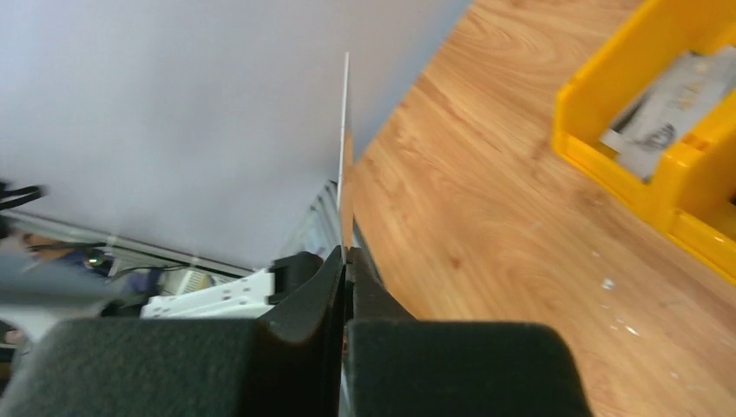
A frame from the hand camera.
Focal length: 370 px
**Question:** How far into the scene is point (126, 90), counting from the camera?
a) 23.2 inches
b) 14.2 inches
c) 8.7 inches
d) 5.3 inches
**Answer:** a) 23.2 inches

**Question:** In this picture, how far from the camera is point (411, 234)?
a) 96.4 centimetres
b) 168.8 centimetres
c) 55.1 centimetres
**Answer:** c) 55.1 centimetres

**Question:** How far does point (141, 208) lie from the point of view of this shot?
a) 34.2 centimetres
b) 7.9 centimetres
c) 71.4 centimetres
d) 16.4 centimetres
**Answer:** c) 71.4 centimetres

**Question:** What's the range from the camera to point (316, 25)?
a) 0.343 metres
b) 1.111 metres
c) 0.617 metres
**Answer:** c) 0.617 metres

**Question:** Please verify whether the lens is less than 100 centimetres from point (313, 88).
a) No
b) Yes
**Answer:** b) Yes

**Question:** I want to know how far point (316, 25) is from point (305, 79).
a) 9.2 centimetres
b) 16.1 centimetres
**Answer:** a) 9.2 centimetres

